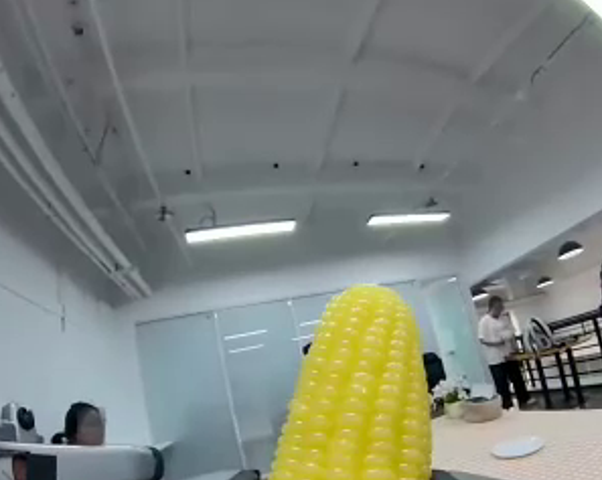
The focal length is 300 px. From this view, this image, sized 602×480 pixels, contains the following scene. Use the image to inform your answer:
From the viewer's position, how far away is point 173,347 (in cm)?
370.0

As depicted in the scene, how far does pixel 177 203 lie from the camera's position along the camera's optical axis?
3.657 metres

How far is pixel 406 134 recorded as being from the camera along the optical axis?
376.0cm

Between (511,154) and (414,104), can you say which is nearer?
(414,104)

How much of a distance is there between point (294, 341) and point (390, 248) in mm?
2203

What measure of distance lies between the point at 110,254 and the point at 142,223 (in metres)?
0.951

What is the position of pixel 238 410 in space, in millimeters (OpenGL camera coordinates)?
(-844, -2084, -3425)

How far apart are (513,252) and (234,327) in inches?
165.06

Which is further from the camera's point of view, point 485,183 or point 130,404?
point 485,183

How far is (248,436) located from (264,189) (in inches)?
120.47

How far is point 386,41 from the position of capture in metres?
2.656

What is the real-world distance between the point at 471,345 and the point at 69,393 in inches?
212.55

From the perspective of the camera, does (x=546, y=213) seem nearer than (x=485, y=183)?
Yes

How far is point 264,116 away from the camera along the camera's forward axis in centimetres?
320.6

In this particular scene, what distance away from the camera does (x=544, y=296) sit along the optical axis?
5.711 m

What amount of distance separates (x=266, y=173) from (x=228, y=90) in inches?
47.81

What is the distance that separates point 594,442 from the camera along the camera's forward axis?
0.426 metres

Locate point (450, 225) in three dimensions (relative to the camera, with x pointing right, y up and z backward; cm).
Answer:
(275.7, 35.3, -535.0)

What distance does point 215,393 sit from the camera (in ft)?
11.431

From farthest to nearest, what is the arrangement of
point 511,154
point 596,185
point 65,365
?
1. point 511,154
2. point 596,185
3. point 65,365

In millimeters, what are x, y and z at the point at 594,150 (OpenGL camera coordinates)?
(3320, 1268, -2697)

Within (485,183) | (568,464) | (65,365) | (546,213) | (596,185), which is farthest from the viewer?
(485,183)

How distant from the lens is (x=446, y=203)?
16.463ft
